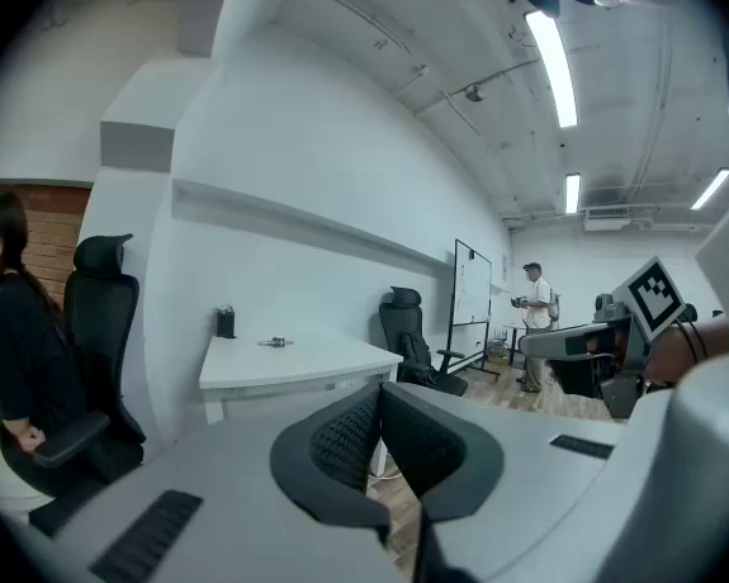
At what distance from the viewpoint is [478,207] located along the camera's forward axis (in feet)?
9.272

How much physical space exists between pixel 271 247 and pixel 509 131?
315.1cm

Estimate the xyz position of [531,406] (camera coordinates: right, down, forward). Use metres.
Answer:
(1.886, 1.330, 1.528)

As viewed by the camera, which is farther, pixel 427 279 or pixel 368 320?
pixel 427 279

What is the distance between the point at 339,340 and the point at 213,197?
111.5cm

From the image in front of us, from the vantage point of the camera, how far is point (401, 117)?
1593 mm

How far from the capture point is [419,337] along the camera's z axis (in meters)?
1.569

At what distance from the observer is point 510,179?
2594 mm

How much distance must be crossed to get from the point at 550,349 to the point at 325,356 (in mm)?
796

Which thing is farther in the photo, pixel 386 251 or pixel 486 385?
pixel 486 385

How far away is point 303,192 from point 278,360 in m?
0.933

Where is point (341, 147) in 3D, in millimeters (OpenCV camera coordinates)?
(-179, -1039, 1192)

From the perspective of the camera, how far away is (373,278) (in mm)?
1611

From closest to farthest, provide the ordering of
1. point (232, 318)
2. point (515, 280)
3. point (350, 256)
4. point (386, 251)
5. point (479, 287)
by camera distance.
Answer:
point (232, 318), point (350, 256), point (386, 251), point (479, 287), point (515, 280)

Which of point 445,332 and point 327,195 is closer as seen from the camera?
point 327,195

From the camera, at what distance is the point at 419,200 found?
1.743 metres

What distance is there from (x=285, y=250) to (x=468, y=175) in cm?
309.5

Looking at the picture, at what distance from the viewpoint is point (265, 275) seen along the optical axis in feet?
3.591

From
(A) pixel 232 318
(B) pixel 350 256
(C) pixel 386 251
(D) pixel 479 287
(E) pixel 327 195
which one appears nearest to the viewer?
(A) pixel 232 318

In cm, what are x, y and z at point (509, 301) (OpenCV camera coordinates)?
(382.8, 25.8, 429.3)

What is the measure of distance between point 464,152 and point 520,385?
11.562 feet

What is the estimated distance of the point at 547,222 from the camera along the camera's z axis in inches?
136.75

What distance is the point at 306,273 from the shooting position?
125.3 cm
